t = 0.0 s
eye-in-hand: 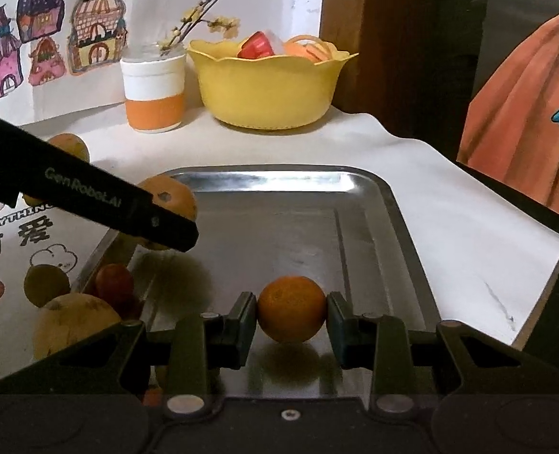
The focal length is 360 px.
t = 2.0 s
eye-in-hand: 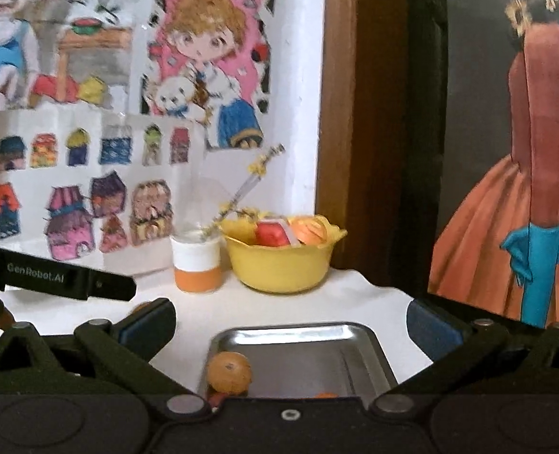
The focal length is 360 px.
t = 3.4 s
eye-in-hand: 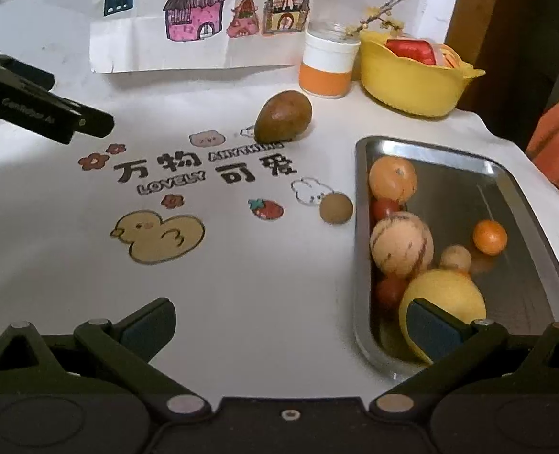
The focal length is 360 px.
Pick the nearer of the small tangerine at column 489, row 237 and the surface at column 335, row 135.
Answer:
The small tangerine at column 489, row 237
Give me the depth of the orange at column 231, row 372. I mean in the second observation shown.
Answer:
13.3 inches
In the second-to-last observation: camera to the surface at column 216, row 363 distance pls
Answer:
13.8 inches
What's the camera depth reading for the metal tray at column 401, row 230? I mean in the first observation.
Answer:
9.0 inches
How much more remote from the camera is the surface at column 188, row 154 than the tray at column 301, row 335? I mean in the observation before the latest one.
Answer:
5.4 inches
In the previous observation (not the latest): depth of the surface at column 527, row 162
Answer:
23.0 inches
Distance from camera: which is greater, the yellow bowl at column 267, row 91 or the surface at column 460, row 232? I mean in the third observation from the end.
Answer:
The yellow bowl at column 267, row 91
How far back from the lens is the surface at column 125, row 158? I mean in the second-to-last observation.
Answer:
19.9 inches
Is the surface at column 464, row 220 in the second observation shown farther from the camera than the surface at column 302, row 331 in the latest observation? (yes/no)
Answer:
Yes
